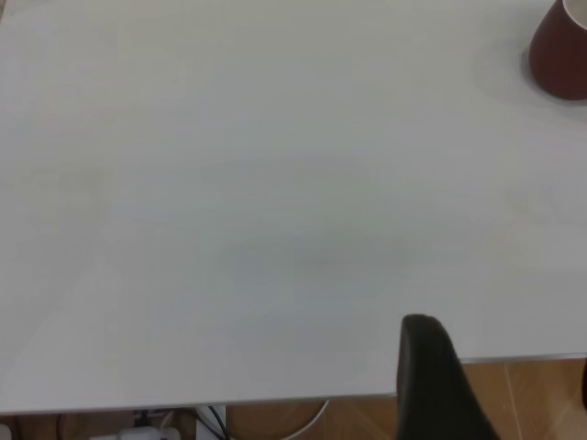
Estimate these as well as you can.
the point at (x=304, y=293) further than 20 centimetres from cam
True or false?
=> true
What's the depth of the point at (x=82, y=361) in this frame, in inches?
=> ~17.8 inches
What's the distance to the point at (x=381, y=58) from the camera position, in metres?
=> ~0.574 metres
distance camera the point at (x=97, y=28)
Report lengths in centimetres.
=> ~59.9 centimetres
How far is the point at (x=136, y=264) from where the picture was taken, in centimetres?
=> ~48.6 centimetres
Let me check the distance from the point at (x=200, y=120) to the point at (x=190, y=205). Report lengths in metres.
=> ~0.093 metres
